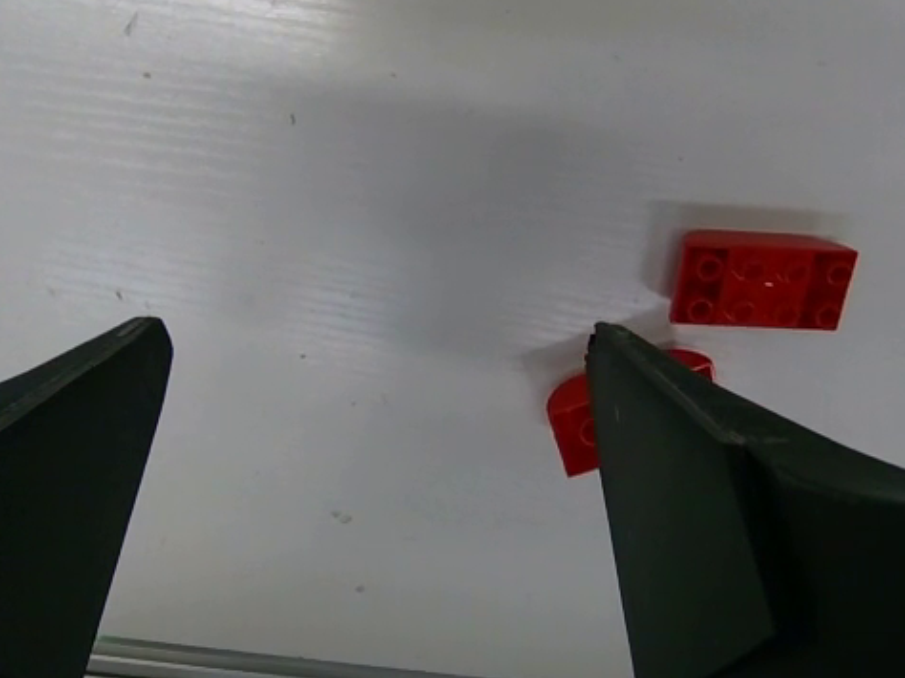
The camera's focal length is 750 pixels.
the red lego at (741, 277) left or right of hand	right
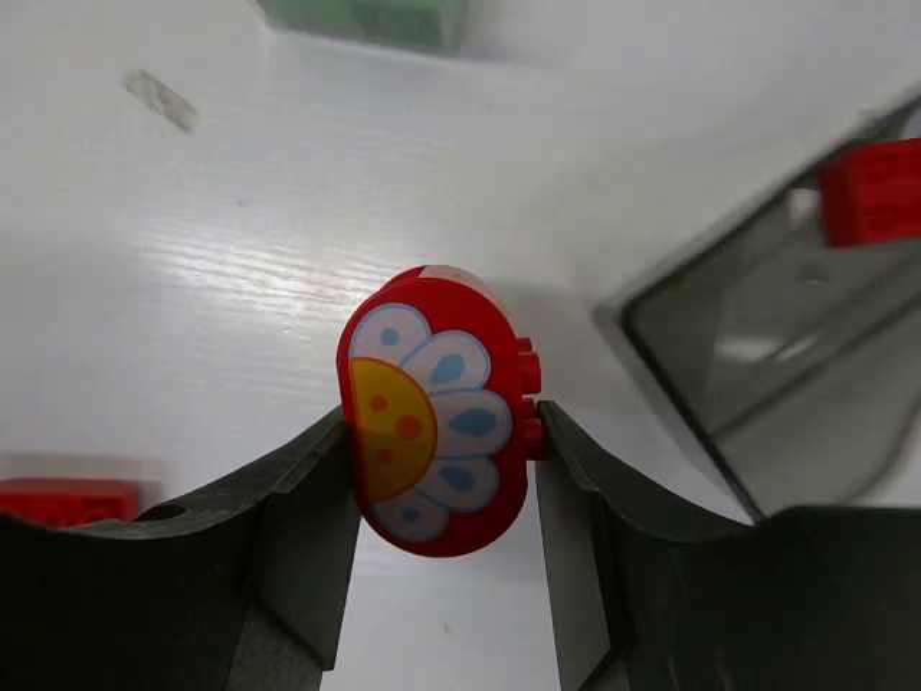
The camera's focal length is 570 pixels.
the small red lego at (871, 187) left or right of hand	right
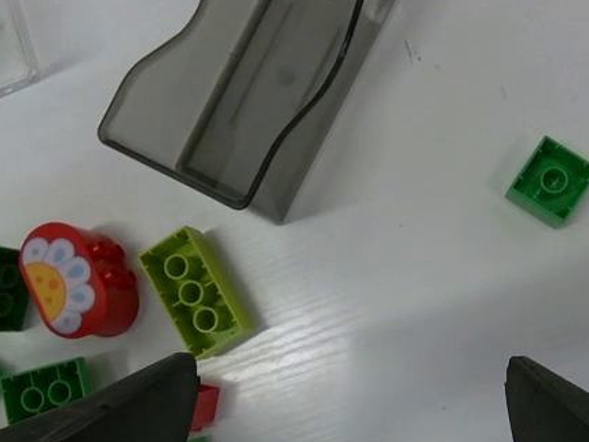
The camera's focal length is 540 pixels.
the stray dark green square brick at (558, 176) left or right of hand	right
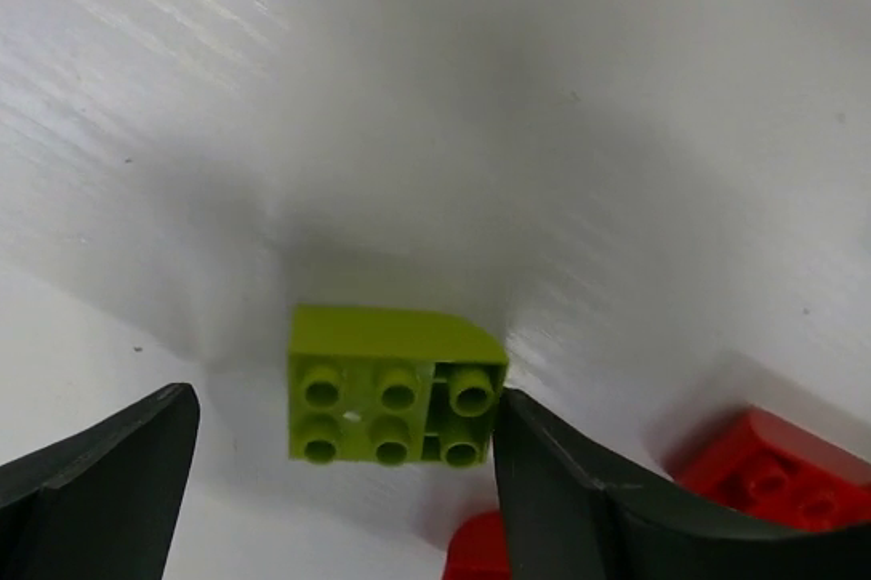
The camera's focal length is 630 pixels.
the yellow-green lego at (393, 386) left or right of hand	right
